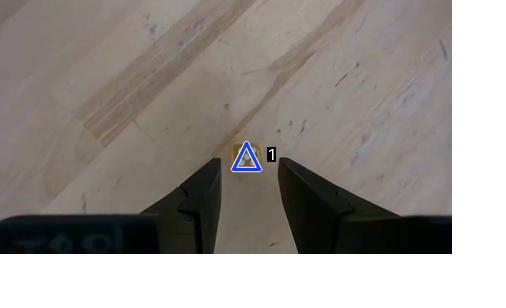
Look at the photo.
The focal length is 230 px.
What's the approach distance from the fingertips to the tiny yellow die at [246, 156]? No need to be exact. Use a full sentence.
Measured along the approach axis, the fingertips are short of the tiny yellow die at [246, 156] by 0.02 m.
